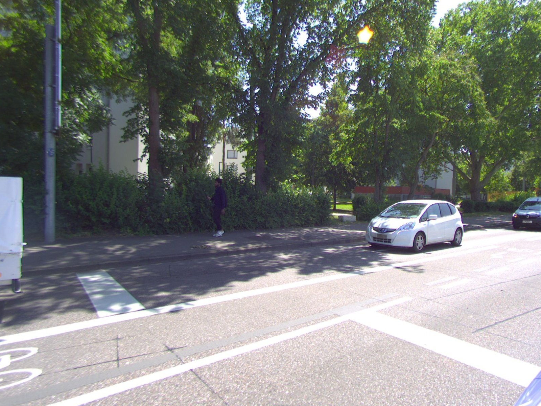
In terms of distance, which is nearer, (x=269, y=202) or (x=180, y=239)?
(x=180, y=239)

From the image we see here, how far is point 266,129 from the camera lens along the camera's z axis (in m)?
14.9

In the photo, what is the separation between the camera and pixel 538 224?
56.1 ft

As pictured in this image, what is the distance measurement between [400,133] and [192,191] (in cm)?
1373

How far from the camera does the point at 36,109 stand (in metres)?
9.63

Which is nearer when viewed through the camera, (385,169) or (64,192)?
(64,192)

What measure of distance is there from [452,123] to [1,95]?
24825 millimetres

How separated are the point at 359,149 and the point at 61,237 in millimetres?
16971

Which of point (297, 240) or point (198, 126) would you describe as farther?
point (198, 126)

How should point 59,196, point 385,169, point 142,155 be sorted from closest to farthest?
point 59,196, point 142,155, point 385,169

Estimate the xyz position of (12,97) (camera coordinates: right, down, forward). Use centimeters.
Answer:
(-691, -272, 932)

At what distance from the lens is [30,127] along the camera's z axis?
11604mm

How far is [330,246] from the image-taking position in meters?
10.4

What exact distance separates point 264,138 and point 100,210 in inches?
287

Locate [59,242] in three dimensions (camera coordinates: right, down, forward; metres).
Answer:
(-5.41, 0.98, 8.88)

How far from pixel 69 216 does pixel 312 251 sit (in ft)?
23.3

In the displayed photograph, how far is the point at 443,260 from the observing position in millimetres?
8169

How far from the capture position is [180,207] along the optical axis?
11.6 metres

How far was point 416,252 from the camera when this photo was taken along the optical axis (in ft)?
30.6

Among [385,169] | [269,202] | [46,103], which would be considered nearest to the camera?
[46,103]

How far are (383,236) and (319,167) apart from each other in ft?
84.7

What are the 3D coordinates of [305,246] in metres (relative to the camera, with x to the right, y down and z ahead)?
(1.10, 1.31, 10.39)

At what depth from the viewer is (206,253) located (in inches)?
337
